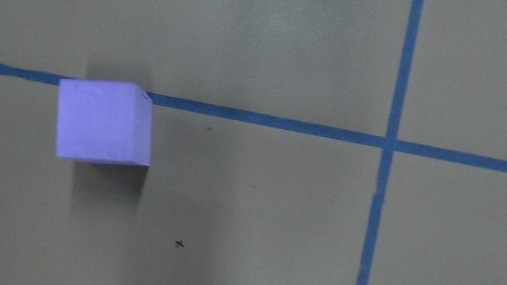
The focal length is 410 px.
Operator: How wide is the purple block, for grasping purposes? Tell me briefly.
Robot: 0.076 m wide.
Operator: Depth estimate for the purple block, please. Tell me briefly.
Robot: I'd estimate 0.317 m.
